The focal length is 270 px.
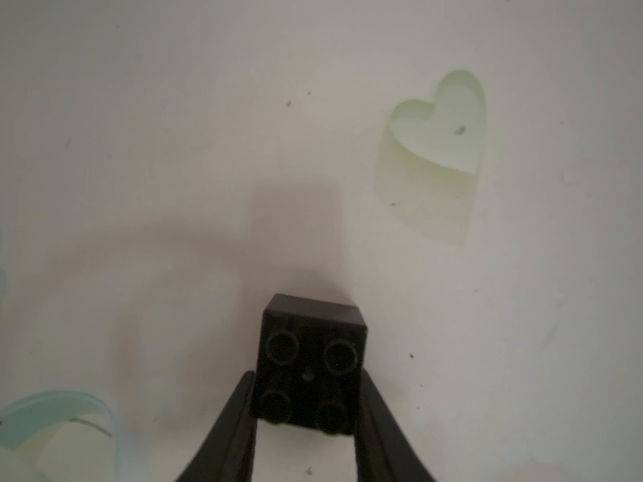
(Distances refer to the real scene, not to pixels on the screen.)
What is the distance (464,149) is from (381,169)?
0.031 m

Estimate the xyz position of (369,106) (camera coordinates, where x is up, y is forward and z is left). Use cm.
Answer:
(4.8, 10.3, -1.8)

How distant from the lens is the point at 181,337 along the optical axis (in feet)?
0.351

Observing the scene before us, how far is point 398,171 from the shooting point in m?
0.104

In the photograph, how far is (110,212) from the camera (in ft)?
0.346

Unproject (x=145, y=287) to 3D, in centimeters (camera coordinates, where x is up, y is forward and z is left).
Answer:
(-1.8, 10.7, 7.2)

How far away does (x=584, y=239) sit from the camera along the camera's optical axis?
0.104 metres

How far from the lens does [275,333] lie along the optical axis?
0.082 m

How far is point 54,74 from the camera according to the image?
104 mm

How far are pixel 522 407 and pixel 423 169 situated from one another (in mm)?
91

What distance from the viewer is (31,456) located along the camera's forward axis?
4.32 inches

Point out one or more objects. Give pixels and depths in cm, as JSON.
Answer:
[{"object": "black brick", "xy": [311, 334], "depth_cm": 8.5}]

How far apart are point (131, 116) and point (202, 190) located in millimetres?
41

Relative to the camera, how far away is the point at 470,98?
0.103 meters

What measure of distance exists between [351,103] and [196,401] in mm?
126
